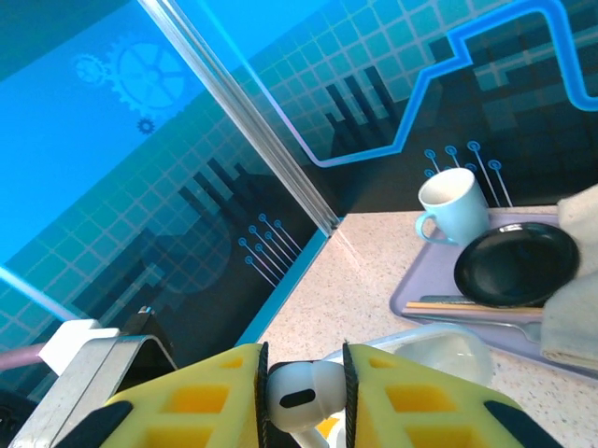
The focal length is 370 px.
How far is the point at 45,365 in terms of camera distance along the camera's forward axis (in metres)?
0.573

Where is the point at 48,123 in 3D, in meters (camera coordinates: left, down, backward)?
(0.405, -0.167, -0.581)

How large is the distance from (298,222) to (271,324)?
26.2cm

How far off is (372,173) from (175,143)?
38.9 cm

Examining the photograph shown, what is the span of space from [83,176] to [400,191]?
1.869ft

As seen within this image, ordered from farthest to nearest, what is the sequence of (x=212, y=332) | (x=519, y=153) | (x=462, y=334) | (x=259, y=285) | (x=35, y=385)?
(x=259, y=285) → (x=212, y=332) → (x=35, y=385) → (x=519, y=153) → (x=462, y=334)

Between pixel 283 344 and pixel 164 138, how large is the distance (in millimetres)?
447

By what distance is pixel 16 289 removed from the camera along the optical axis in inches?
21.73

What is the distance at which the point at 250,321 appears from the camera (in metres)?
0.803

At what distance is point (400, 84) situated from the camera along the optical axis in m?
0.543

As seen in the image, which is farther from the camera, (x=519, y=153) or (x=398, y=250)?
(x=398, y=250)

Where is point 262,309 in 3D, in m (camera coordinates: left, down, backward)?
(0.085, 0.181, -0.813)

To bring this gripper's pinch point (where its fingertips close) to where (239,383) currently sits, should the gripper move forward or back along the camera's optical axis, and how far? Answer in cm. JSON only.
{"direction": "back", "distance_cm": 2.4}

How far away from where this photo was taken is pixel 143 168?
669 mm

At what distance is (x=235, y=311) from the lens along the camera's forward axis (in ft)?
2.564

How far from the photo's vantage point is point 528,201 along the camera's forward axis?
1.848 feet

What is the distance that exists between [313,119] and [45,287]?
21.39 inches

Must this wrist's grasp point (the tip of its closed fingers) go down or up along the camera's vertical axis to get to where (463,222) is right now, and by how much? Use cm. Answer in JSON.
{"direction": "up", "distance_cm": 4.2}

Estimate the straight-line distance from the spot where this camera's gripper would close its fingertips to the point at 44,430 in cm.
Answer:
7.0

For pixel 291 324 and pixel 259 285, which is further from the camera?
pixel 259 285

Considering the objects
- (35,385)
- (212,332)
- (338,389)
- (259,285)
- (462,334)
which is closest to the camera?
(338,389)

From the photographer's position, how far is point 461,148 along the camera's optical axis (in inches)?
22.19

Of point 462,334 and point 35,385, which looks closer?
point 462,334

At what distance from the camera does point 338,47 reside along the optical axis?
0.557 meters

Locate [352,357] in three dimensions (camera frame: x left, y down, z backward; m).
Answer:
(-0.012, 0.028, -0.080)

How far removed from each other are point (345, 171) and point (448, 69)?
1.028 feet

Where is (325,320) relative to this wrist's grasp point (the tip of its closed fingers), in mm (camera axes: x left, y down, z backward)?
(-44, 131, -559)
